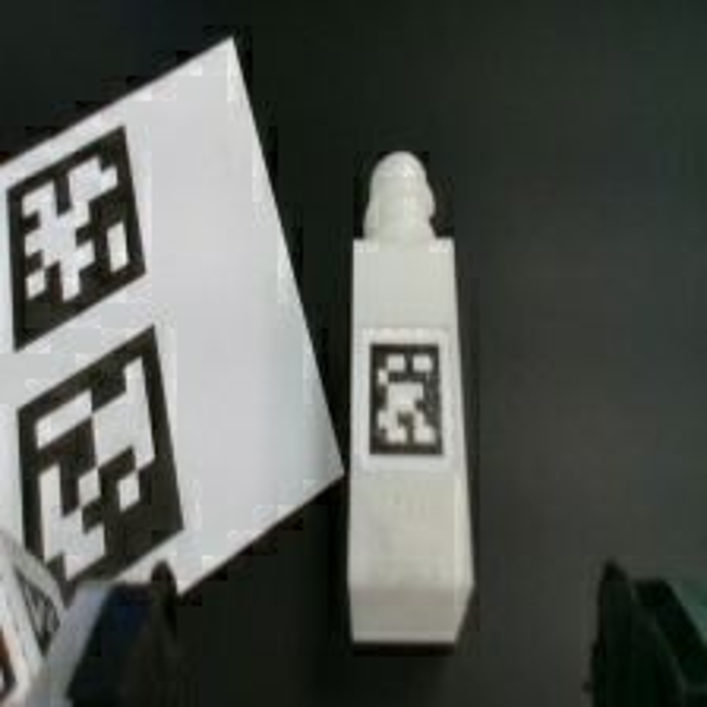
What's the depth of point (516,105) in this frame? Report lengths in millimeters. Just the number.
211
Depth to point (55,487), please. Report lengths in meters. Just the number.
0.16
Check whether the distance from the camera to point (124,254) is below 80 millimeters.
no
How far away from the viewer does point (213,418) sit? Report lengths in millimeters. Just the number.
170
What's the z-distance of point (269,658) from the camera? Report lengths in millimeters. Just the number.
146
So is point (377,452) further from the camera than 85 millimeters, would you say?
yes
